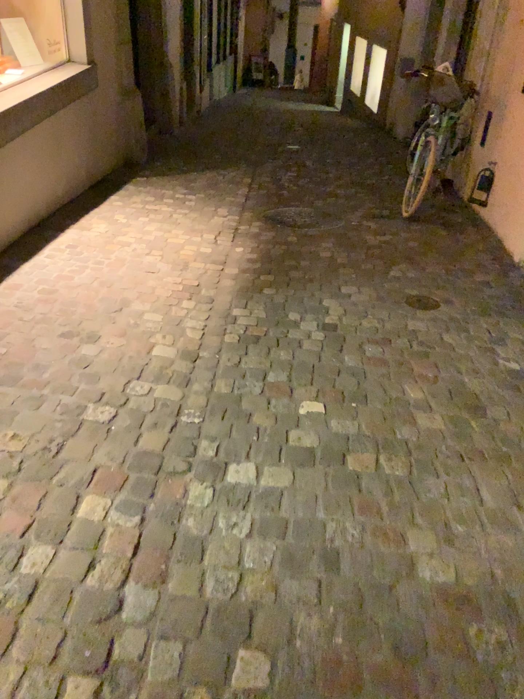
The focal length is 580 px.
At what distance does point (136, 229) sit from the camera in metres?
3.91

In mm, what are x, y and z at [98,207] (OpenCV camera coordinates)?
(-1197, -988, 4270)

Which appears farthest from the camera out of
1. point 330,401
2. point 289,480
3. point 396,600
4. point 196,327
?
point 196,327

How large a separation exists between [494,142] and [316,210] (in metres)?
1.46

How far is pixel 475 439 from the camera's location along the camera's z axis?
6.83 ft

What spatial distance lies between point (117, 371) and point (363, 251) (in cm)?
213

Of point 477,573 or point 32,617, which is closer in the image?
point 32,617

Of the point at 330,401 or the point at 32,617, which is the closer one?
the point at 32,617

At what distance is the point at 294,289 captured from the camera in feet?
10.7

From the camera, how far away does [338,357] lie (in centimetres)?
257

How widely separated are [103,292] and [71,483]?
142 cm

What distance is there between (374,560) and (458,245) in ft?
9.64

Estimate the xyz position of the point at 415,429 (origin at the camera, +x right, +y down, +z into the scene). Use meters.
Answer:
(0.56, 0.32, 2.12)

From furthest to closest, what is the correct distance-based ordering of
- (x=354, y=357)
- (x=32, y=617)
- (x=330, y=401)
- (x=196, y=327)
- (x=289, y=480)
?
(x=196, y=327) → (x=354, y=357) → (x=330, y=401) → (x=289, y=480) → (x=32, y=617)

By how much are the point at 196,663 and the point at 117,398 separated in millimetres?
1080

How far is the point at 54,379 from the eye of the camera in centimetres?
221

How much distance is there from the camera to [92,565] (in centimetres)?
150

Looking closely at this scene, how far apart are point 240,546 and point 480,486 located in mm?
812

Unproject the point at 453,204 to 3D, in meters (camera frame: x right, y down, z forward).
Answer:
(1.62, -1.16, 4.89)

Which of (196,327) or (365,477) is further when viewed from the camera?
(196,327)

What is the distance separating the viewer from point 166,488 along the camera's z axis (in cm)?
177

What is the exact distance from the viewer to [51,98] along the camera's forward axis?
146 inches

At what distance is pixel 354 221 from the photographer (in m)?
4.49
